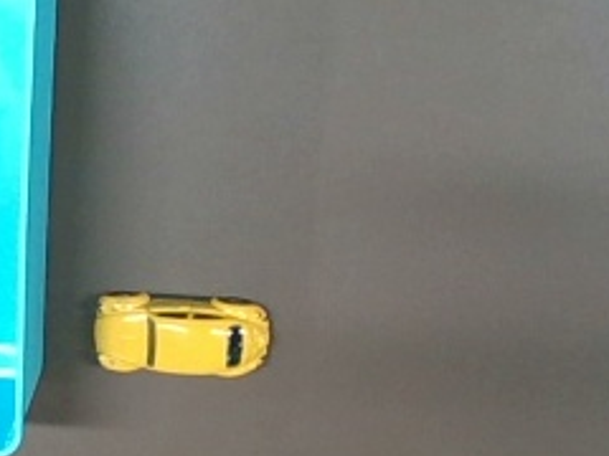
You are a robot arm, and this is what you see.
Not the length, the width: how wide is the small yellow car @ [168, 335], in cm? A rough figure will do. 5 centimeters
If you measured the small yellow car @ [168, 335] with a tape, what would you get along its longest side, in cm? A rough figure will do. 11 centimeters
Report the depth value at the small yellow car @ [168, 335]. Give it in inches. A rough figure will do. 23 inches
